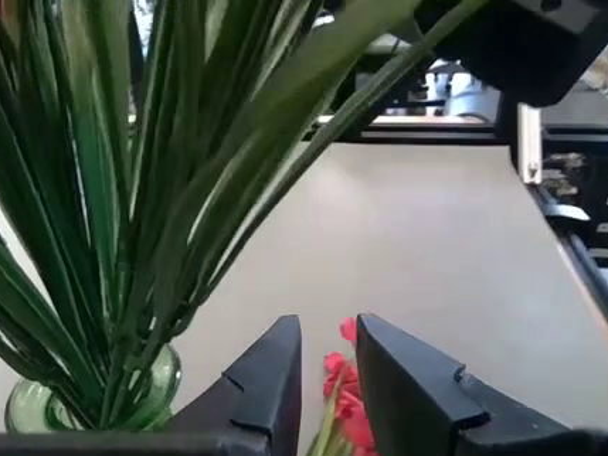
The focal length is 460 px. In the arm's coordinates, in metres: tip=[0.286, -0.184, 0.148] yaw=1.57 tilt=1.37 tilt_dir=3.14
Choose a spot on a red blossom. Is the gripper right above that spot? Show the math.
Red blossom: pixel (345, 401)
Where the gripper would land: below the image
Gap right in the image ≈ 0.028 m
Gap up in the image ≈ 0.106 m
Image right, in the arm's axes = (cos(yaw), sin(yaw)) = (cos(1.57), sin(1.57)) = (0.001, 1.000)
Image up, in the arm's axes = (-sin(yaw), cos(yaw)) = (-1.000, 0.001)
Move = gap right * image right + gap up * image up = 0.028 * (0.001, 1.000) + 0.106 * (-1.000, 0.001) = (-0.106, 0.028) m
Goal = tip + move = (0.286, -0.184) + (-0.106, 0.028) = (0.180, -0.156) m
Distance to move = sqrt((-0.106)^2 + 0.028^2) = 0.110 m
Lined up (within 0.02 m)? 0.110 >= 0.02, so no
